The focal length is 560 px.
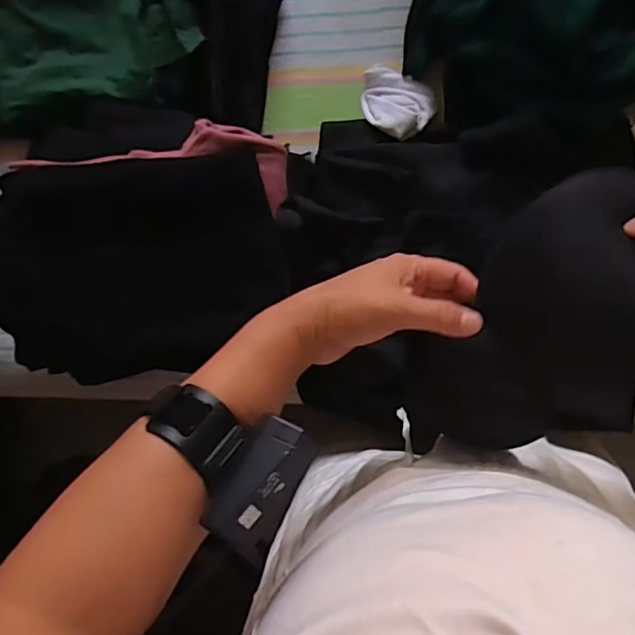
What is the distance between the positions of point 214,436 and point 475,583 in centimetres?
16.0

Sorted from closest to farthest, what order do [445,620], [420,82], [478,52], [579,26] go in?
[445,620] → [579,26] → [478,52] → [420,82]

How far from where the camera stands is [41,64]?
65.2 cm

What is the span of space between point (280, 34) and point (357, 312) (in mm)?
438

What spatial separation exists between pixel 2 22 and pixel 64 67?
0.099 m

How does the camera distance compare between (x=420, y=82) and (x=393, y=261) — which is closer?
(x=393, y=261)

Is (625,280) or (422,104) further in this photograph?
(422,104)

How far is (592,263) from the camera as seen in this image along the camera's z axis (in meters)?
0.365

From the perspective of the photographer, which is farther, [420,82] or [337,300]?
[420,82]

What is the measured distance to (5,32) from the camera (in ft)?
2.198

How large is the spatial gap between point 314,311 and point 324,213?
22.5 cm

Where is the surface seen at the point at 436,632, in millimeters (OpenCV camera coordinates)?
(53, 138, 244)

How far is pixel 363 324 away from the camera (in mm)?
365

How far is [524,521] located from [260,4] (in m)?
0.585

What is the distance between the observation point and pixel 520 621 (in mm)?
238

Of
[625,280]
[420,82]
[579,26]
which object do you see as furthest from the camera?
[420,82]

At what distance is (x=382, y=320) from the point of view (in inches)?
14.29

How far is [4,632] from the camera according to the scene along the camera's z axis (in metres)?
0.251

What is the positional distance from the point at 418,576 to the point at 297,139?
1.701 ft

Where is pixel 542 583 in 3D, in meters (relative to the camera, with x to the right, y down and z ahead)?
(0.104, 0.123, 0.253)

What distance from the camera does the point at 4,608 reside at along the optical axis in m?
0.265

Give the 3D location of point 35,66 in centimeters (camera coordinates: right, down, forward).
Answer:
(-31.3, -28.1, 65.1)

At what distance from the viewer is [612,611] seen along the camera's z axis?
0.815 ft
